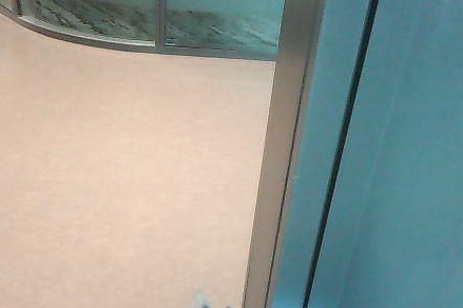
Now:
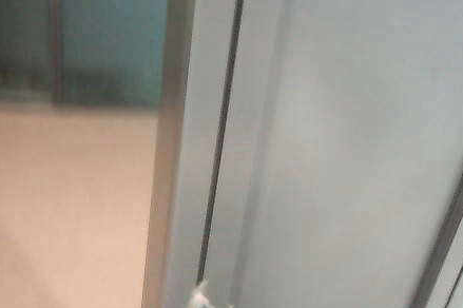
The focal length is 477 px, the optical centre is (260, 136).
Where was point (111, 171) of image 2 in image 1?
[210, 110]
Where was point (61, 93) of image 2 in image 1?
[164, 36]
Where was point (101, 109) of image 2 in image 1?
[201, 53]
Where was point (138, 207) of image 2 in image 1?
[236, 144]
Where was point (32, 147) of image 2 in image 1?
[136, 84]
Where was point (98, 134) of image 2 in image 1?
[198, 76]
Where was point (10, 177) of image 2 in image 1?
[115, 109]
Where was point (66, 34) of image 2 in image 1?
out of view
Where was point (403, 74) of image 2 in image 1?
out of view
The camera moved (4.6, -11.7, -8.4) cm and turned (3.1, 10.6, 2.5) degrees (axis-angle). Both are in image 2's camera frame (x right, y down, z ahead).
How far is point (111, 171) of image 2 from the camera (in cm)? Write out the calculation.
Same point in image 1: (210, 110)
Lens distortion: small
With the camera's turn undone = (210, 110) rotated by (-3.1, -10.6, -2.5) degrees = (118, 140)
Parallax in y = 140 − 171 = -31 px
Pixels from centre = 140 − 136 = 4 px
Depth = (focal length × move down − pixels from centre × move ahead) / parallax = (477 × (-11.7) − 4 × (-8.4)) / (-31) = (-5580.9 − (-33.6)) / (-31) = -5547.3 / (-31) = 178.9 cm
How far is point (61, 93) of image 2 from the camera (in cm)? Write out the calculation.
Same point in image 1: (164, 36)
Lens distortion: small
With the camera's turn undone = (164, 36) rotated by (-3.1, -10.6, -2.5) degrees = (65, 64)
Parallax in y = 64 − 93 = -29 px
Pixels from centre = 64 − 136 = -72 px
Depth = (focal length × move down − pixels from centre × move ahead) / parallax = (477 × (-11.7) − (-72) × (-8.4)) / (-29) = (-5580.9 − 604.8) / (-29) = -6185.7 / (-29) = 213.3 cm
